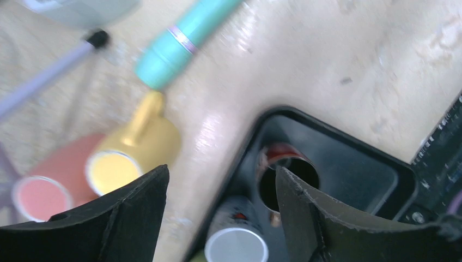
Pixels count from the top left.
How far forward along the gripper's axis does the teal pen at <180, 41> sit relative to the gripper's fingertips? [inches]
6.2 in.
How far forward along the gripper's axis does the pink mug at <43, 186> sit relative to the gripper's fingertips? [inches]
1.2 in.
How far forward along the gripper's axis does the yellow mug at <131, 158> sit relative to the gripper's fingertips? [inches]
1.8 in.
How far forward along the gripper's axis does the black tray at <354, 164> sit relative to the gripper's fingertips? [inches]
4.0 in.
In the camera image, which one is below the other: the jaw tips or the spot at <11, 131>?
The jaw tips.
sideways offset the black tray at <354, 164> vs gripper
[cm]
17.5 cm right.
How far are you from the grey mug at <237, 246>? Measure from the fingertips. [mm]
160 mm.
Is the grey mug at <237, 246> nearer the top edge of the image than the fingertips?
No.
